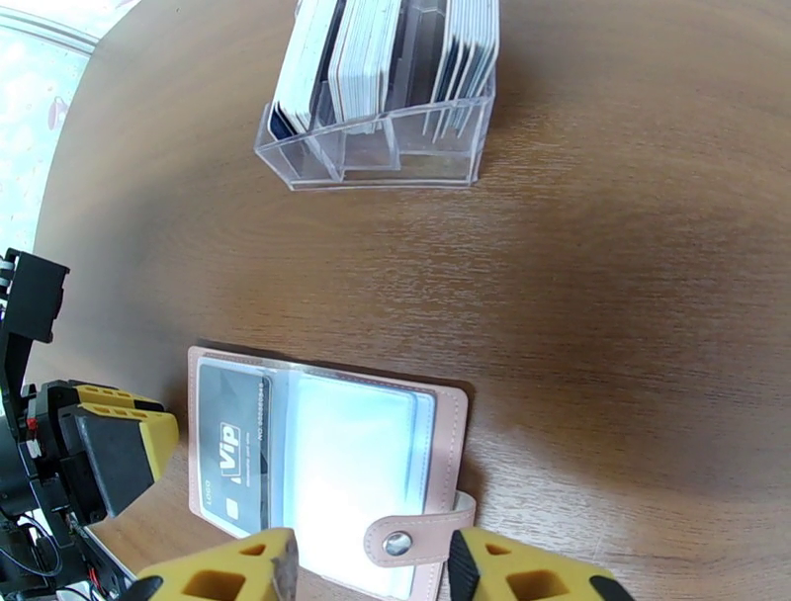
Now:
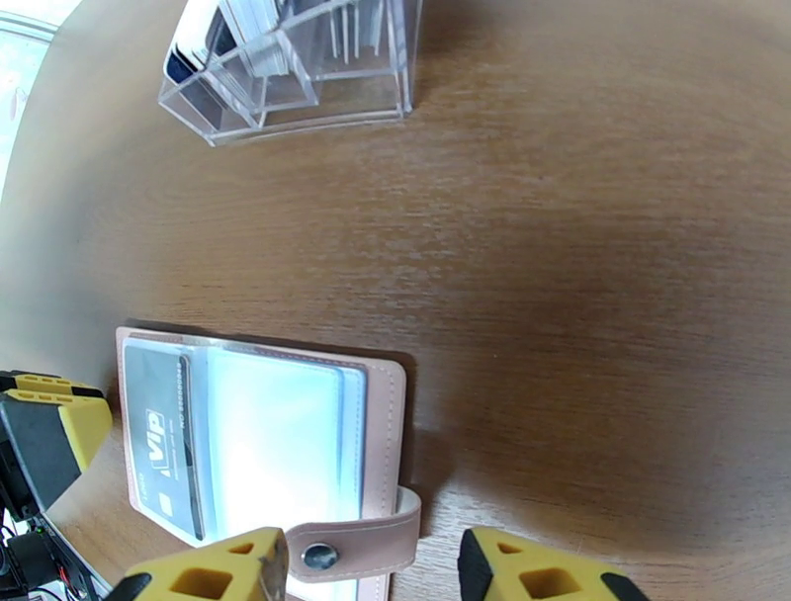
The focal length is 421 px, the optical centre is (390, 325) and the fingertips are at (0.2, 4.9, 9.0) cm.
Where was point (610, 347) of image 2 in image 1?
[627, 380]
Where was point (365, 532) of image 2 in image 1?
[432, 524]
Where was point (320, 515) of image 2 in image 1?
[395, 512]
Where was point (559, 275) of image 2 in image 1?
[590, 324]
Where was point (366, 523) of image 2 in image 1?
[434, 517]
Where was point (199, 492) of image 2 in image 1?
[270, 498]
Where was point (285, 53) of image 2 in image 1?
[383, 131]
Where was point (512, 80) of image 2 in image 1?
[560, 159]
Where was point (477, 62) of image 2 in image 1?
[531, 141]
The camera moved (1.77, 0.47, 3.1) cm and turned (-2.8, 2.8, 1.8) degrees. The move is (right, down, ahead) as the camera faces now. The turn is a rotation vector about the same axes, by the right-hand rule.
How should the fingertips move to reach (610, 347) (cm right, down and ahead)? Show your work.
Match in image 1: (627, 380)
Lens distortion: small
Without the rotation = (627, 380) rotated by (2.8, -2.8, -1.8) degrees = (601, 351)
Parallax in x = 601 - 610 = -9 px, too small to triangulate
Depth ≈ 10.6 cm
Right of the camera ≈ 6.3 cm
Down from the camera ≈ 0.6 cm
Offset = (right, down, depth) - fingertips = (6.3, 0.6, 10.6) - (0.2, 4.9, 9.0) = (6.1, -4.3, 1.6) cm
Would closing now pinch that exact spot? no
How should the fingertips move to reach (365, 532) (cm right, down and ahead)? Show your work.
Match in image 1: (432, 524)
Lens distortion: too large to triangulate
Depth ≈ 10.3 cm
Right of the camera ≈ -0.7 cm
Down from the camera ≈ 5.6 cm
Offset = (right, down, depth) - fingertips = (-0.7, 5.6, 10.3) - (0.2, 4.9, 9.0) = (-0.9, 0.7, 1.3) cm
Would closing now pinch that exact spot? maybe
